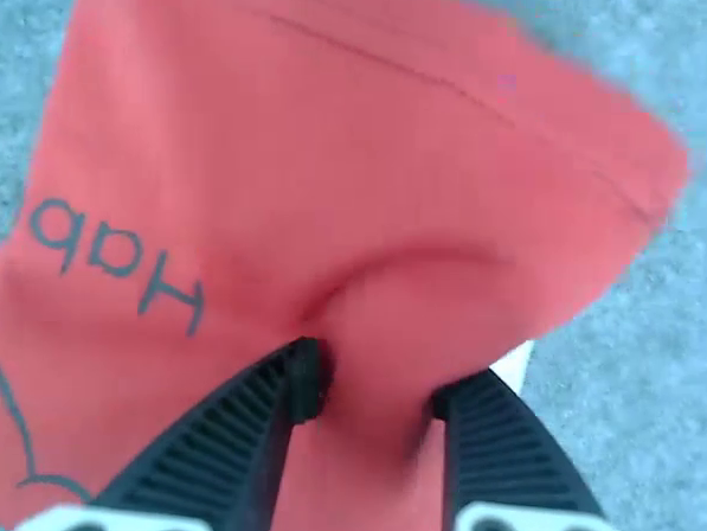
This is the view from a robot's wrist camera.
**Question:** Depth to the point at (352, 106), please. I need it in metres.
**Answer:** 0.147

**Question:** Distance of the point at (5, 226) from the lens? I need it in metres.
**Answer:** 0.164

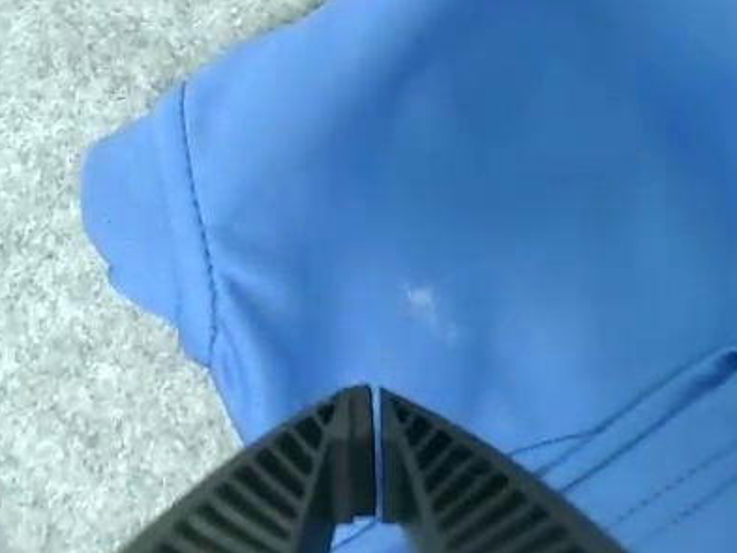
**Question:** Depth to the blue shirt at (670, 156), please. I need it in metres.
**Answer:** 0.176

**Question:** Distance of the point at (496, 394) from the lens? I need it in metres.
**Answer:** 0.176

